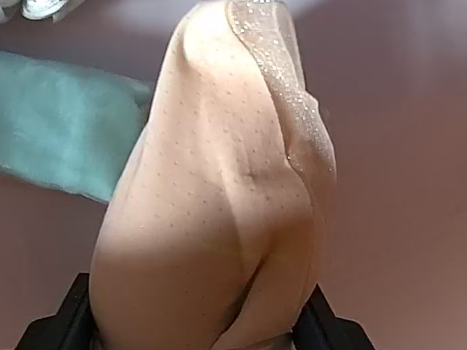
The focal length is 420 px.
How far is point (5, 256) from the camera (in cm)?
14.7
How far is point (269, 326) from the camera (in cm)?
8.9
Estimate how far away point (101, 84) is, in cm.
14.1
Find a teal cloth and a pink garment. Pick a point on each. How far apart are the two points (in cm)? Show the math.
Teal cloth: pixel (45, 124), depth ≈ 13.7 cm
Pink garment: pixel (209, 245), depth ≈ 8.6 cm
Offset across the image ≈ 6.3 cm
Depth offset = 13.7 - 8.6 = 5.1 cm
Total distance = √(offset across the image² + depth offset²) = √(6.3² + 5.1²) = 8.1 cm
